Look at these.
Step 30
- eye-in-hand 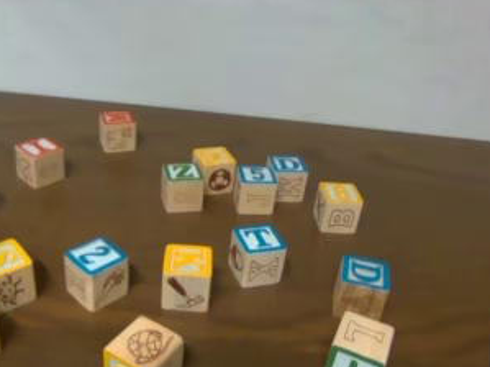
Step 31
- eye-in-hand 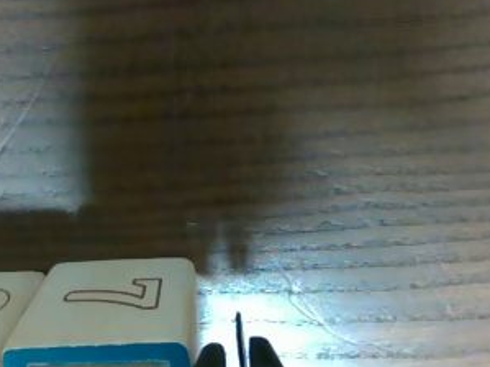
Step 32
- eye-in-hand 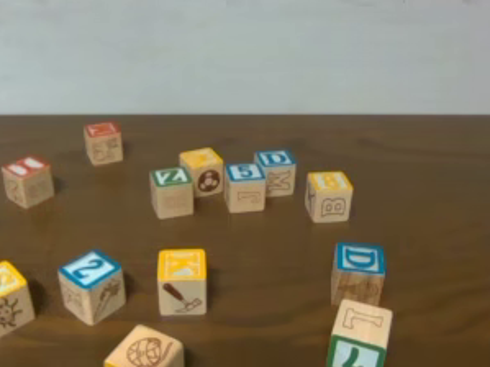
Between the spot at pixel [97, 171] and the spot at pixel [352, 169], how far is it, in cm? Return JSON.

{"estimate_cm": 24.5}

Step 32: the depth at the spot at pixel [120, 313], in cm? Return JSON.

{"estimate_cm": 34.0}

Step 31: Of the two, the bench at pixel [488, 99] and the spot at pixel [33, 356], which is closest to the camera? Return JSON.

{"estimate": "spot at pixel [33, 356]"}

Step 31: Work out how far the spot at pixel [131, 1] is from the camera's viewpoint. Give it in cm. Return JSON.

{"estimate_cm": 9.5}

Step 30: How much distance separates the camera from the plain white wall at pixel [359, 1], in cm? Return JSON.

{"estimate_cm": 56.2}

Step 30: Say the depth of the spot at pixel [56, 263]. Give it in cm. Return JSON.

{"estimate_cm": 36.0}

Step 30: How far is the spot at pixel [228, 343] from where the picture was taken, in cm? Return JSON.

{"estimate_cm": 31.9}

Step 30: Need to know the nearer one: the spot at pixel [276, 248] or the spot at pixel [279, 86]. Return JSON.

{"estimate": "spot at pixel [276, 248]"}

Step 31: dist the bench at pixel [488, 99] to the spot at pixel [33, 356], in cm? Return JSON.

{"estimate_cm": 9.4}

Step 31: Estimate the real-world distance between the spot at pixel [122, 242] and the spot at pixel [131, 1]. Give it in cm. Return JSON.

{"estimate_cm": 4.7}

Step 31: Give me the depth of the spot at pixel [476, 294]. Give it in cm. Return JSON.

{"estimate_cm": 11.7}

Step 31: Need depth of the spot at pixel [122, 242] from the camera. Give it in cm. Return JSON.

{"estimate_cm": 10.8}

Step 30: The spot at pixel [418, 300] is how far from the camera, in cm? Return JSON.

{"estimate_cm": 37.8}

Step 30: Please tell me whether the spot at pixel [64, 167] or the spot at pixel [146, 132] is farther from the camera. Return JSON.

{"estimate": "spot at pixel [146, 132]"}

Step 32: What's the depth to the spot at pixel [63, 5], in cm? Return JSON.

{"estimate_cm": 55.4}

